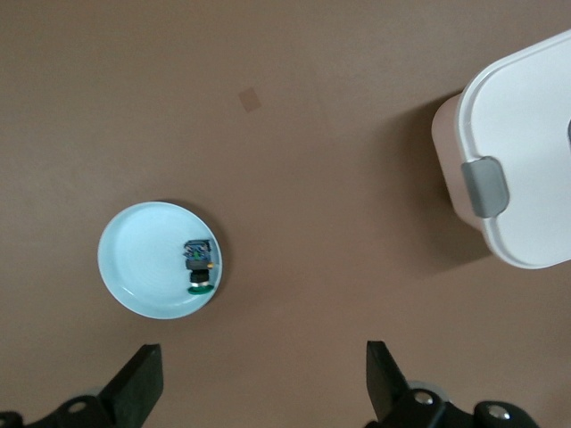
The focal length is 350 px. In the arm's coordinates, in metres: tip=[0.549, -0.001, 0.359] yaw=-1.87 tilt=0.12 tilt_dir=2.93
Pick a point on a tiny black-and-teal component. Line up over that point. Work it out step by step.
Tiny black-and-teal component: at (200, 266)
Going straight down, the gripper lands at: (278, 209)
Offset right in the picture: about -0.117 m
Offset up in the picture: about -0.077 m
Picture right, in the arm's axes = (cos(yaw), sin(yaw)) = (cos(-1.87), sin(-1.87)) = (-0.295, -0.956)
Picture up, in the arm's axes = (-sin(yaw), cos(yaw)) = (0.956, -0.295)
Move = offset right * picture right + offset up * picture up = -0.117 * (-0.295, -0.956) + (-0.077) * (0.956, -0.295) = (-0.039, 0.135) m
Goal = tip + move = (0.549, -0.001) + (-0.039, 0.135) = (0.510, 0.134) m
Distance to move = sqrt((-0.039)^2 + 0.135^2) = 0.141 m
Lined up before moving (within 0.02 m)? 0.141 >= 0.02, so no
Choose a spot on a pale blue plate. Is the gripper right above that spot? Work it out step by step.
Pale blue plate: at (143, 267)
Going straight down, the gripper lands at: (278, 209)
Offset right in the picture: about -0.212 m
Offset up in the picture: about -0.086 m
Picture right, in the arm's axes = (cos(yaw), sin(yaw)) = (cos(-1.87), sin(-1.87)) = (-0.295, -0.956)
Picture up, in the arm's axes = (-sin(yaw), cos(yaw)) = (0.956, -0.295)
Move = offset right * picture right + offset up * picture up = -0.212 * (-0.295, -0.956) + (-0.086) * (0.956, -0.295) = (-0.020, 0.228) m
Goal = tip + move = (0.549, -0.001) + (-0.020, 0.228) = (0.529, 0.227) m
Distance to move = sqrt((-0.020)^2 + 0.228^2) = 0.229 m
Lined up (within 0.02 m)? 0.229 >= 0.02, so no
